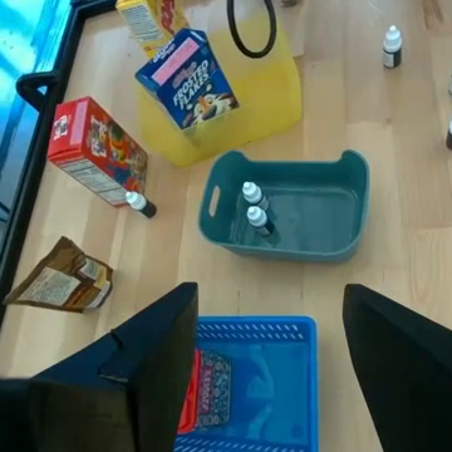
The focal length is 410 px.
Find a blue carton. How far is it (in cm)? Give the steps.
Position in the image: (182, 77)
Opposite edges: (166, 45), (202, 121)
Size in the image = sqrt((202 - 166)^2 + (121 - 45)^2) = 84 px
Real size ≈ 8.7 cm
Depth = focal length * real size / size in the image = 410 * 8.7 / 84 = 42.5 cm
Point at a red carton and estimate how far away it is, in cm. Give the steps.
Position in the image: (93, 150)
Opposite edges: (55, 114), (132, 190)
Size in the image = sqrt((132 - 55)^2 + (190 - 114)^2) = 108 px
Real size ≈ 11.4 cm
Depth = focal length * real size / size in the image = 410 * 11.4 / 108 = 43.3 cm
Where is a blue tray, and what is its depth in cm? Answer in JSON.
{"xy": [269, 344], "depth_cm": 38.0}
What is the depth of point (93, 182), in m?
0.46
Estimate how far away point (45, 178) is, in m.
0.58
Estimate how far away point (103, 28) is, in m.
0.68
